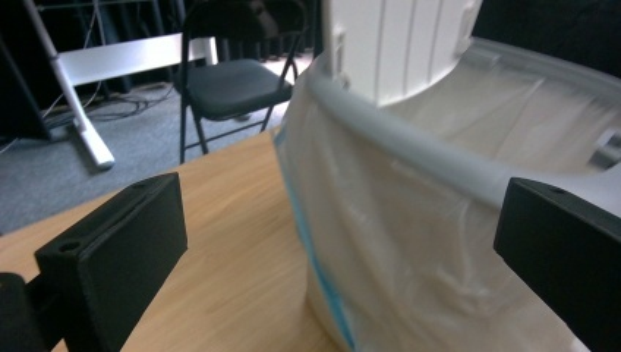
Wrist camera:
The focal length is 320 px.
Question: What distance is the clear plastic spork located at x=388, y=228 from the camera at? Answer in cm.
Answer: I can't tell, because I don't see any clear plastic spork.

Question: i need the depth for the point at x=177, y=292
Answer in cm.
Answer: about 34.2 cm

